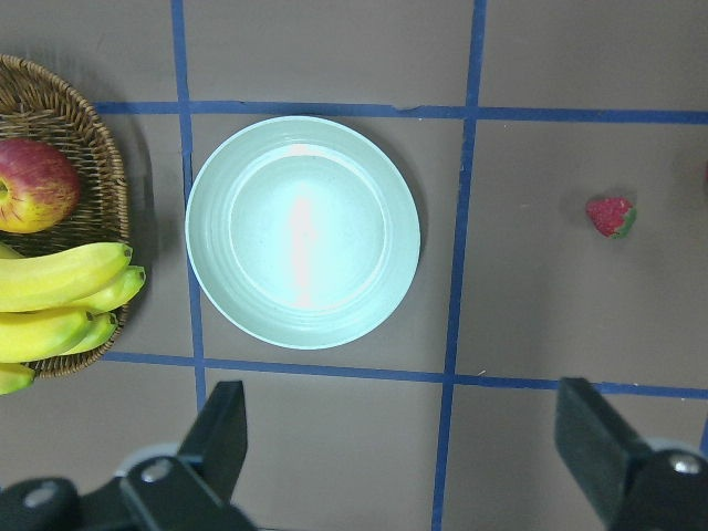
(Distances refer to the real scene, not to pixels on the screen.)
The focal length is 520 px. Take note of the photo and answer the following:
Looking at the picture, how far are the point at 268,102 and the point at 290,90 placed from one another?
0.02 m

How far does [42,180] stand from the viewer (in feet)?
1.32

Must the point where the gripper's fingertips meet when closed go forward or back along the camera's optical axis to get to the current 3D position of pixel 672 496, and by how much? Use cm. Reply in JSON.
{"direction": "back", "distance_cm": 7.1}

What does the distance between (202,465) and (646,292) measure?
432 mm

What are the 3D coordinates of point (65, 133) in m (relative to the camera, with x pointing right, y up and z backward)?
(-0.255, 0.113, -0.442)

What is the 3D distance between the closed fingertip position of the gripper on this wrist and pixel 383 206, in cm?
28.6

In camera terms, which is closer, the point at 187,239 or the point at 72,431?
the point at 187,239

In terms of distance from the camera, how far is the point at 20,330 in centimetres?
39.4

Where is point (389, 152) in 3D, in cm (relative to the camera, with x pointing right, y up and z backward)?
(2.2, 9.3, -43.0)

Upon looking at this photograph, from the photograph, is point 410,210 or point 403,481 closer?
point 410,210

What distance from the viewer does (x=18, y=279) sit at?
0.38 meters

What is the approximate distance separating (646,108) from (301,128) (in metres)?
0.27

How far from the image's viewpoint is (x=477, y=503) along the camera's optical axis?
0.51 meters

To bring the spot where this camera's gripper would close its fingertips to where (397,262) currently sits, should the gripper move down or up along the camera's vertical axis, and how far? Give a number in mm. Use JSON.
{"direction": "up", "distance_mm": 40}

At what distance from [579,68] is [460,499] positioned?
16.06 inches

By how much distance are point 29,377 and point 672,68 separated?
0.59 meters

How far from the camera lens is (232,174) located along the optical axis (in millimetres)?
431

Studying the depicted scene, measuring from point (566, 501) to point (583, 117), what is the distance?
36.1 cm

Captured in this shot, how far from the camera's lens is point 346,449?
0.51m

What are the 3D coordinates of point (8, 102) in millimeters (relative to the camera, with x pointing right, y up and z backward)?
(-301, 138, -437)

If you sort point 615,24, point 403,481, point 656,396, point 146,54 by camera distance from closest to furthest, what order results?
1. point 615,24
2. point 146,54
3. point 656,396
4. point 403,481

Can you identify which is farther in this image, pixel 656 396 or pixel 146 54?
pixel 656 396

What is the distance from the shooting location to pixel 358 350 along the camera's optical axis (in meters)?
0.48

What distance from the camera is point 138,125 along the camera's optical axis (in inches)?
17.43

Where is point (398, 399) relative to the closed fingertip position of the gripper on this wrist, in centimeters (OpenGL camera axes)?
(2.2, -8.9, -33.0)

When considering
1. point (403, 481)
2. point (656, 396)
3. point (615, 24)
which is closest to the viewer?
point (615, 24)

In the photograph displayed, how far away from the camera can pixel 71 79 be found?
43.8 cm
